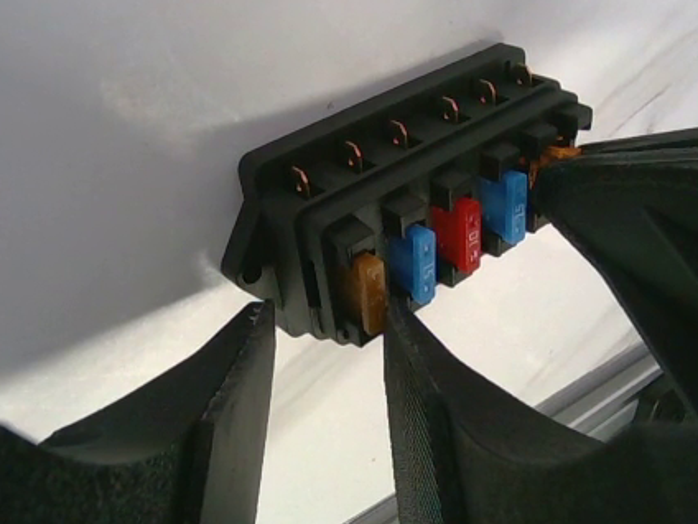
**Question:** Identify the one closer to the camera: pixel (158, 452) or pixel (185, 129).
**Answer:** pixel (158, 452)

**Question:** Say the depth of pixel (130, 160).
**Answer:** 0.133 metres

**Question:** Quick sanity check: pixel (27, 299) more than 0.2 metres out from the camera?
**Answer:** nope

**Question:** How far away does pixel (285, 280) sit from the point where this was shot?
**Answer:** 0.158 metres

